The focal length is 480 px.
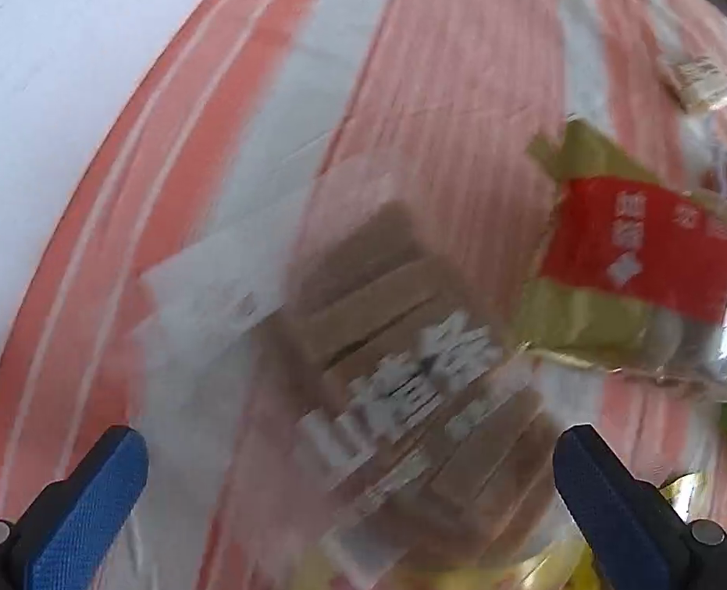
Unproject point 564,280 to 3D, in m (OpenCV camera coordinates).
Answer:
(0.061, -0.004, 0.137)

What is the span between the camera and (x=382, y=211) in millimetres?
162

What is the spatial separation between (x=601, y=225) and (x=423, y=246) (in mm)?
59

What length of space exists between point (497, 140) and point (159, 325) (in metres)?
0.14

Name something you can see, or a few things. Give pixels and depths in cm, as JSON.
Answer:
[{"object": "gold-and-red pouch", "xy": [639, 270], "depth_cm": 12.7}]

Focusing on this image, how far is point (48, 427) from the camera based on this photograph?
11.8 cm

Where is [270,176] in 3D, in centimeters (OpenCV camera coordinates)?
(-3.1, -4.0, 15.6)

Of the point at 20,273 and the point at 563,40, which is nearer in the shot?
the point at 20,273

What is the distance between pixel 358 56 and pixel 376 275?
94 millimetres

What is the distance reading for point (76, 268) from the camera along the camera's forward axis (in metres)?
0.13

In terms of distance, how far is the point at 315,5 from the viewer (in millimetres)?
182

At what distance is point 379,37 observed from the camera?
0.606 feet

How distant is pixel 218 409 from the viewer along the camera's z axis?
133mm

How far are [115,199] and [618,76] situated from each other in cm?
25.2

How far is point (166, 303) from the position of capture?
137 millimetres

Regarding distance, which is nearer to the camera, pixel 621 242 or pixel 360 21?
pixel 621 242

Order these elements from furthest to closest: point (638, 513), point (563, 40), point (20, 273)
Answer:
point (563, 40) > point (20, 273) > point (638, 513)

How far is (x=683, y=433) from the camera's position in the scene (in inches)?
6.70
